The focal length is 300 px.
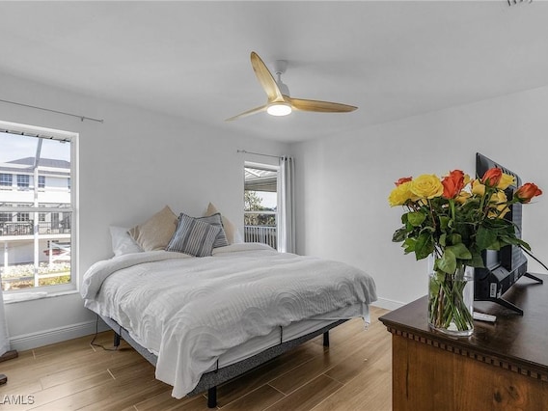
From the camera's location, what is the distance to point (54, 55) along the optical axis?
234cm

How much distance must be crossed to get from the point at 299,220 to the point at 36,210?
358 cm

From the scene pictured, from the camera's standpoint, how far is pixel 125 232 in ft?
10.7

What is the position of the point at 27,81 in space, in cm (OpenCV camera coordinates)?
(-230, -116, 281)

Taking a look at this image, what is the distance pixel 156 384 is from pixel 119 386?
0.26 m

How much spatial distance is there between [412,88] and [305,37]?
4.71 ft

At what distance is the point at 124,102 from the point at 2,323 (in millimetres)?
2399

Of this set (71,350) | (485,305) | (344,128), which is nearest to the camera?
(485,305)

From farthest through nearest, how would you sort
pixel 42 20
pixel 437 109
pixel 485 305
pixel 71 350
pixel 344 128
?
pixel 344 128
pixel 437 109
pixel 71 350
pixel 42 20
pixel 485 305

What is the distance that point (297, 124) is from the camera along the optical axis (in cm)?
414

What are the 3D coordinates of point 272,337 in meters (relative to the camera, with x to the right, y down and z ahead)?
(-0.01, 0.89, 2.03)

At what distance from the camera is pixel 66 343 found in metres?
2.87

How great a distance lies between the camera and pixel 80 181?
310cm

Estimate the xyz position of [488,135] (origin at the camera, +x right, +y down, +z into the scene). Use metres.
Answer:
(2.30, -0.75, 3.18)

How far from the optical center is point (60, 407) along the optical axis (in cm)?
191

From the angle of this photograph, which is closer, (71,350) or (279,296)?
(279,296)

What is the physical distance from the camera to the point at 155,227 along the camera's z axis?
334 centimetres

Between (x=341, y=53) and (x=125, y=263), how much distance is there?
250 cm

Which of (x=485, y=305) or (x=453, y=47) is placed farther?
(x=453, y=47)

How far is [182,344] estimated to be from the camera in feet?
5.22

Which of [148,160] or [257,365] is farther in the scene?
[148,160]

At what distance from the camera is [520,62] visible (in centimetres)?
239

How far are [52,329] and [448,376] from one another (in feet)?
11.0
